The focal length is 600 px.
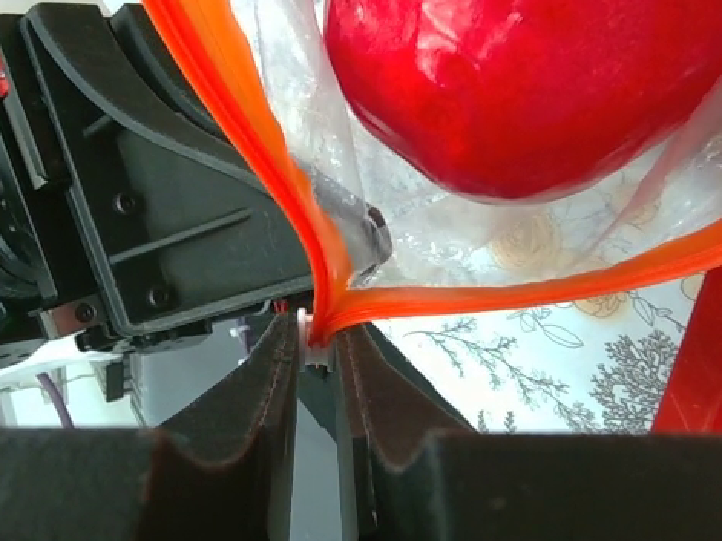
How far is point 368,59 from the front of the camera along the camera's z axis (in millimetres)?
126

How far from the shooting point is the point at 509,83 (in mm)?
117

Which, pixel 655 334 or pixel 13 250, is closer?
pixel 13 250

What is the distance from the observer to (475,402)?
0.330m

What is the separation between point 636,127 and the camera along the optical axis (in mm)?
126

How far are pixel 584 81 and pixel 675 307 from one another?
0.149 metres

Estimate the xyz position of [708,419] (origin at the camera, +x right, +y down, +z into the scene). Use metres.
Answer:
(0.086, 0.037, 0.156)

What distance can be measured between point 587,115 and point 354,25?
0.051 m

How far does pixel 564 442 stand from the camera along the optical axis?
35mm

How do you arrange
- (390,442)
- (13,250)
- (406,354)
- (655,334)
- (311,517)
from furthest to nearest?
(311,517) > (406,354) > (655,334) > (13,250) > (390,442)

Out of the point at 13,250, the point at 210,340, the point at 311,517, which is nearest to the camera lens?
the point at 13,250

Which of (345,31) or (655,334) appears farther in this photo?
(655,334)

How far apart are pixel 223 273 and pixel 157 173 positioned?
0.035m

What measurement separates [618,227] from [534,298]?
11.7 cm

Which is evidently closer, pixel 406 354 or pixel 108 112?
pixel 108 112

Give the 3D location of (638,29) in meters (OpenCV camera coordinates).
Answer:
(0.052, -0.045, 0.113)

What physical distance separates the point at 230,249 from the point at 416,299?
5.2 centimetres

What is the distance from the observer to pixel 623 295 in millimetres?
250

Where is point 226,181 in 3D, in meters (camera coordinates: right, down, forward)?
(-0.036, -0.023, 0.156)

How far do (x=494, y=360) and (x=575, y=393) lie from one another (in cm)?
4.6

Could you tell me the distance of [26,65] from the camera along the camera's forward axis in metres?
0.164

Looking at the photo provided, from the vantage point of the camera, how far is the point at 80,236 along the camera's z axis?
0.175 metres

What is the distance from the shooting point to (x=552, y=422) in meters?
0.291
